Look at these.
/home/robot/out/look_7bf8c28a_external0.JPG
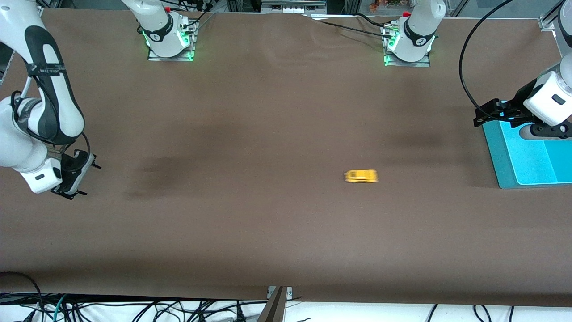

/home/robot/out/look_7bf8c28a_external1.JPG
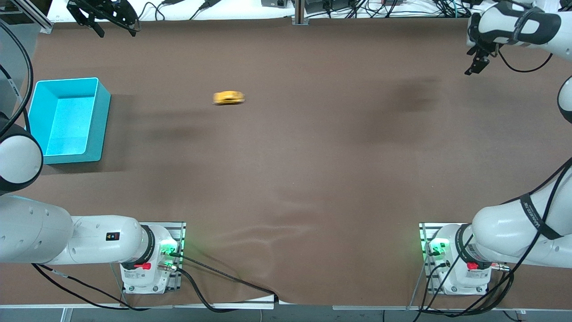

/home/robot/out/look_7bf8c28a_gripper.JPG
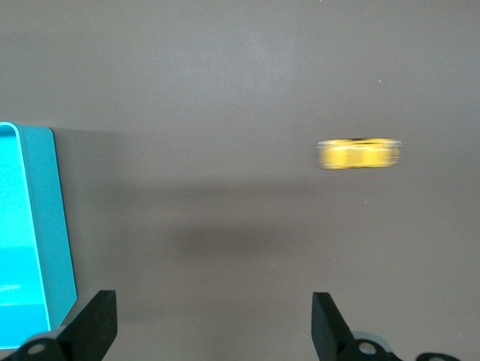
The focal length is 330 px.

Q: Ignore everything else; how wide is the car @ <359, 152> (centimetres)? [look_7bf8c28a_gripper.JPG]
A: A grasp on the car @ <359, 152> requires a jaw opening of about 4.7 cm.
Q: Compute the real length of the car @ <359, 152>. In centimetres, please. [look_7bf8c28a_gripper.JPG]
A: The longest visible dimension of the car @ <359, 152> is 13.6 cm.
